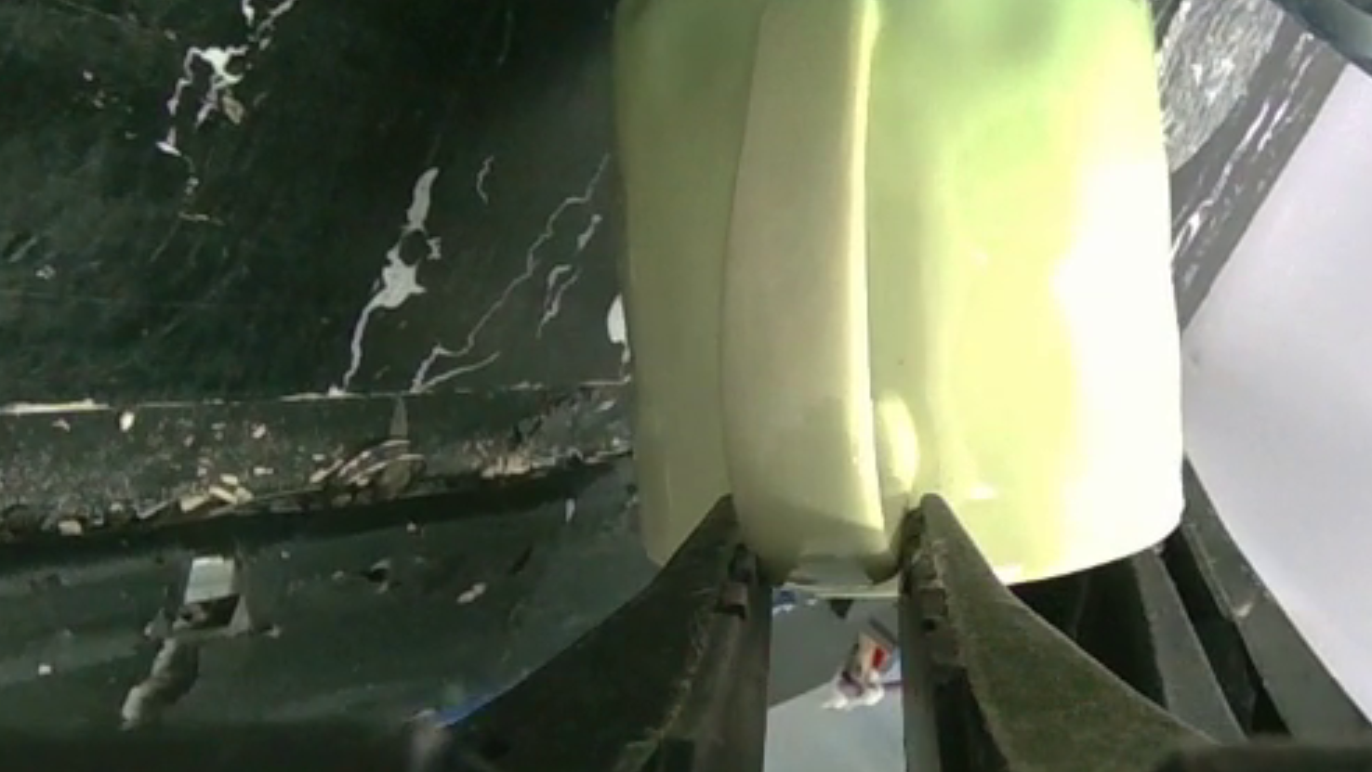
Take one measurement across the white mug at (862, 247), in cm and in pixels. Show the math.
Real span ~ 7.7 cm
Opposite edges: (624, 261), (1170, 230)
Apparent span = sqrt((1170 - 624)**2 + (261 - 230)**2) = 547 px
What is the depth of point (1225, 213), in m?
0.639
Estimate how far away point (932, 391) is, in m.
0.151
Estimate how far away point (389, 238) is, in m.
0.199
